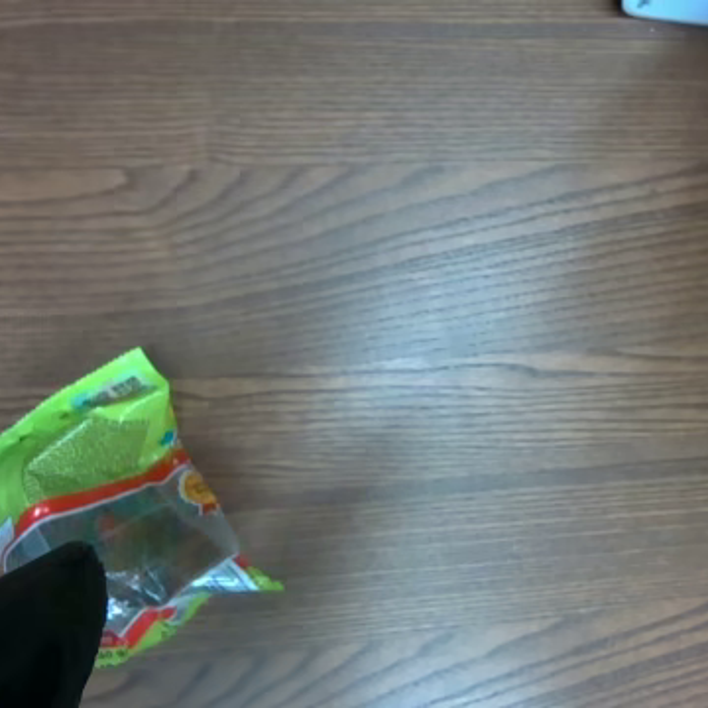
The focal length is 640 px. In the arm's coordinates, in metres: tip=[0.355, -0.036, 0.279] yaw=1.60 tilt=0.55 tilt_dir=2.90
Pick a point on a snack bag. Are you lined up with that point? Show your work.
Snack bag: pixel (85, 474)
Where the gripper would land: (353, 445)
Gap right in the image: about -0.131 m
Gap up in the image: about -0.010 m
Image right, in the arm's axes = (cos(yaw), sin(yaw)) = (cos(1.60), sin(1.60)) = (-0.029, 1.000)
Image up, in the arm's axes = (-sin(yaw), cos(yaw)) = (-1.000, -0.029)
Move = gap right * image right + gap up * image up = -0.131 * (-0.029, 1.000) + (-0.010) * (-1.000, -0.029) = (0.014, -0.131) m
Target = tip + move = (0.355, -0.036) + (0.014, -0.131) = (0.369, -0.167) m
Length of the move = sqrt(0.014^2 + (-0.131)^2) = 0.132 m
Lined up (within 0.02 m)? 0.132 >= 0.02, so no
